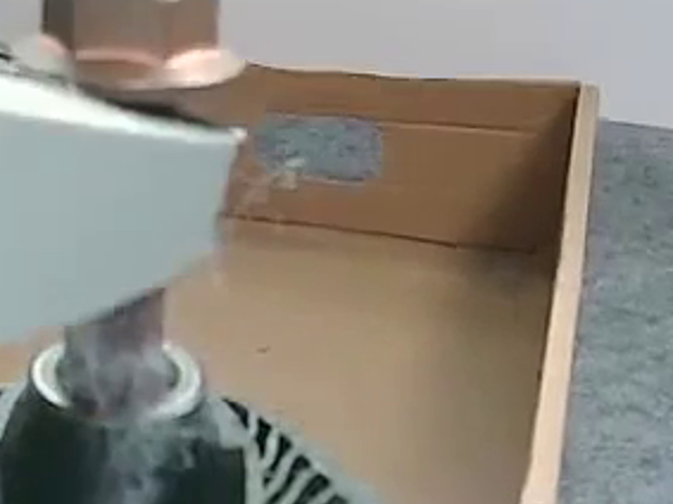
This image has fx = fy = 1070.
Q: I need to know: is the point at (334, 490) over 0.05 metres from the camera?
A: Yes.
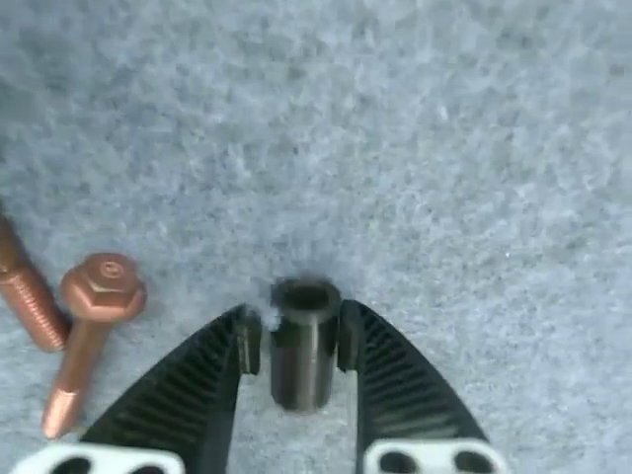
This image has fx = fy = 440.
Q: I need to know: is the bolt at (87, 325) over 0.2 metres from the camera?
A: No.
